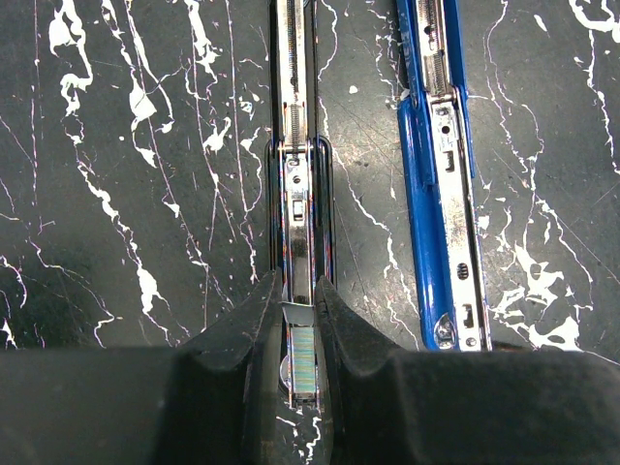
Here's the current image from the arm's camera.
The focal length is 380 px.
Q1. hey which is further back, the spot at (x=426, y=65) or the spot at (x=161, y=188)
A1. spot at (x=161, y=188)

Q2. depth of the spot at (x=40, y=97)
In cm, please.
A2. 22.3

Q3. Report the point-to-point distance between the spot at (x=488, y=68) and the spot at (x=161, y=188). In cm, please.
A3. 19.5

